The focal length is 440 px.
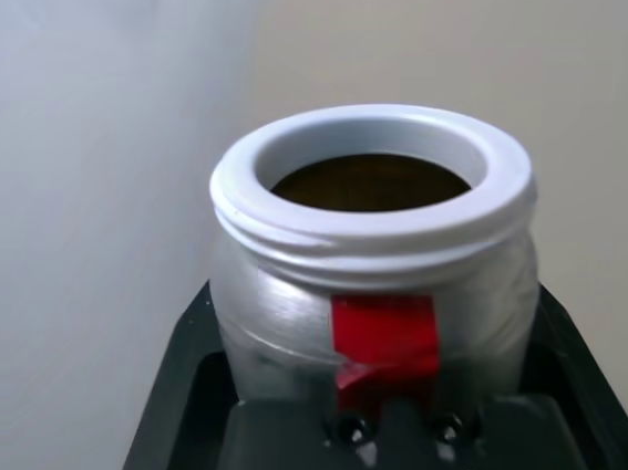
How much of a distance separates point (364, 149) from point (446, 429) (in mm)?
55

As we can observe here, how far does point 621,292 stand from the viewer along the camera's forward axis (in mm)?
168

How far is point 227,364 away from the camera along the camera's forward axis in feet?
0.270

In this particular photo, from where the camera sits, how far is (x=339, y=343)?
6.5 cm

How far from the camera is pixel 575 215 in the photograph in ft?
0.627

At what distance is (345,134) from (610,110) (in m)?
0.157

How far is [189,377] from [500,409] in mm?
50

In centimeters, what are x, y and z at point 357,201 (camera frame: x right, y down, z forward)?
(1.0, -0.7, 9.6)

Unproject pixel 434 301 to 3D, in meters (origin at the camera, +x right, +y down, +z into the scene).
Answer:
(0.018, 0.010, 0.065)

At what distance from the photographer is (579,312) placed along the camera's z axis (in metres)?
0.182

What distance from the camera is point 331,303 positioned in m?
0.066

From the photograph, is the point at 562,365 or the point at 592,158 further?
the point at 592,158

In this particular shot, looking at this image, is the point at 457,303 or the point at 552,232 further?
the point at 552,232

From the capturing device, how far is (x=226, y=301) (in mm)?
76

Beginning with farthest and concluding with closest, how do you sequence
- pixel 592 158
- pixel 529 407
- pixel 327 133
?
pixel 592 158 > pixel 327 133 > pixel 529 407

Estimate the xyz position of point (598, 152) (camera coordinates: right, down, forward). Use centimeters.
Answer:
(12.5, -3.6, 18.5)

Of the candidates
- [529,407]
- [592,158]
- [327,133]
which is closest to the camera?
[529,407]

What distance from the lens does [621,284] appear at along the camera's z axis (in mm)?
168

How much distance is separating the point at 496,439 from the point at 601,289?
153mm

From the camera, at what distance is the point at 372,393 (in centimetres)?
6.5

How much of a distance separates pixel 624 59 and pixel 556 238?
0.083 metres
